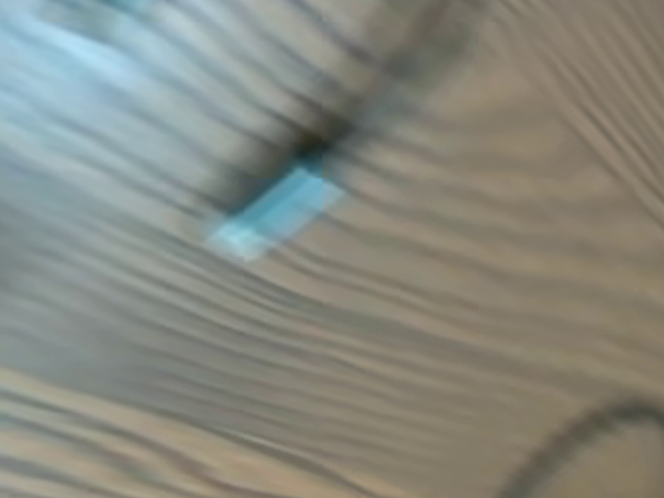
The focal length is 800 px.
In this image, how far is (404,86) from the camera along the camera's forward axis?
0.20 meters

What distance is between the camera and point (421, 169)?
0.678 ft

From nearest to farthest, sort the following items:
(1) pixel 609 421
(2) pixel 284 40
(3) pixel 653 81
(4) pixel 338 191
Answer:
(2) pixel 284 40, (4) pixel 338 191, (3) pixel 653 81, (1) pixel 609 421

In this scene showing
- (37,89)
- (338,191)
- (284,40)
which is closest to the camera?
(37,89)

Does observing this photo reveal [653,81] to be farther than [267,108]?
Yes

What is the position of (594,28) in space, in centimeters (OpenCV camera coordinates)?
(7.3, -6.1, 22.6)

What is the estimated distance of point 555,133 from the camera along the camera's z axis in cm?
23.2

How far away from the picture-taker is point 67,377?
168mm

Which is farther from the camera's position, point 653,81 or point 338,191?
point 653,81

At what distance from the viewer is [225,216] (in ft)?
0.58

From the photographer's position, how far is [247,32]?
0.17 m

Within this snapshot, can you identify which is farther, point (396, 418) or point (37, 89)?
point (396, 418)

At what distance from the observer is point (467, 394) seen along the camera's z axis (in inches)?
9.83

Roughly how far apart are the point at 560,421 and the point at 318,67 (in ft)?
0.56

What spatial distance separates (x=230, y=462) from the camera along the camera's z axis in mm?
203

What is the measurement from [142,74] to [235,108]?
2.2 centimetres

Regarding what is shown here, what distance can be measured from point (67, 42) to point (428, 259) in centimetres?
11.2

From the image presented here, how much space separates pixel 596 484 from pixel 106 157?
0.25m

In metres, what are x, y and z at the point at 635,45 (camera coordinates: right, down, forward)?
(0.089, -0.060, 0.238)

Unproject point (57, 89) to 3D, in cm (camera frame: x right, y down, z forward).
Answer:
(-5.1, -2.9, 14.8)

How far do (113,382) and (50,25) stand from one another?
0.250 ft

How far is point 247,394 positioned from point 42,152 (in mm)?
80

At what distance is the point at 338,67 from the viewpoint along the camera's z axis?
0.18m
